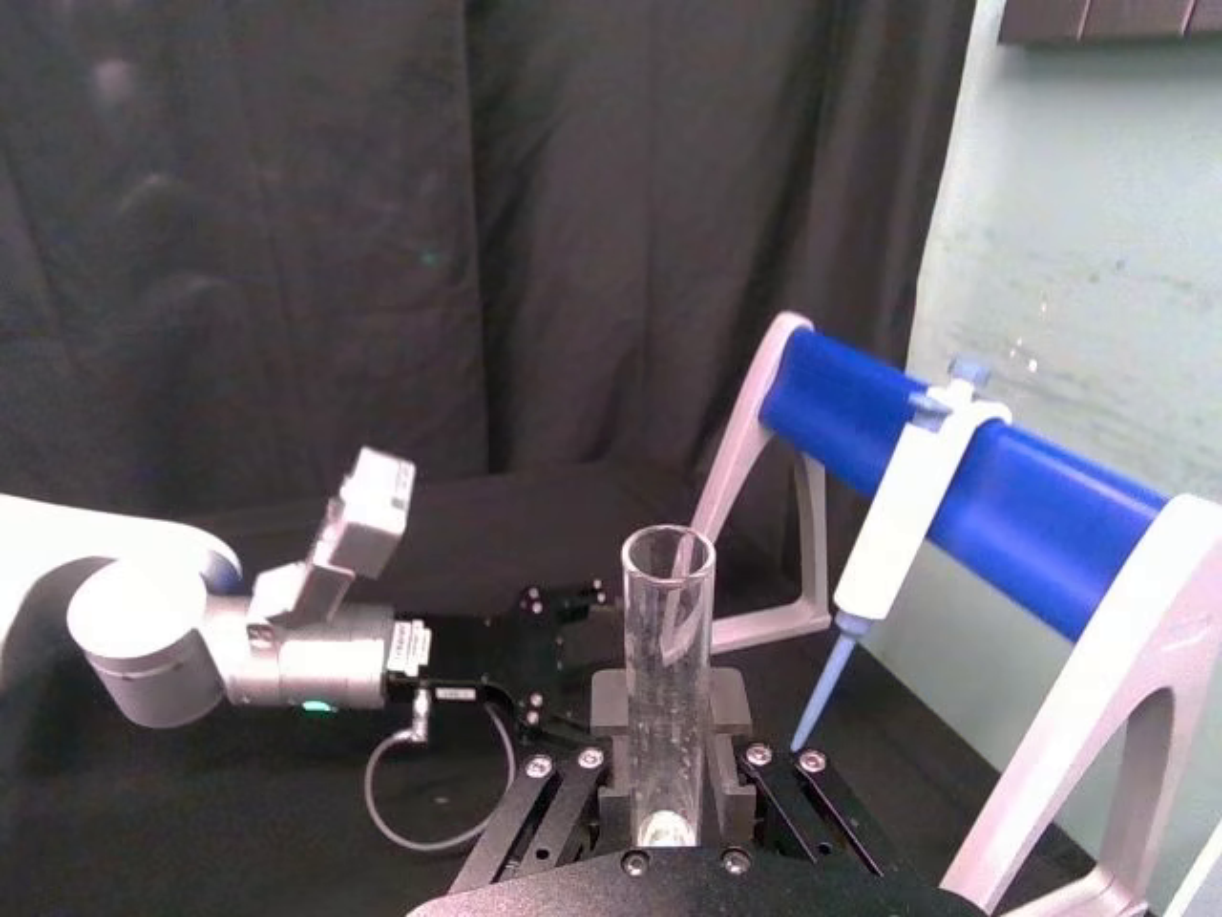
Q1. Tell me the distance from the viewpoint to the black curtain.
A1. 66.8 cm

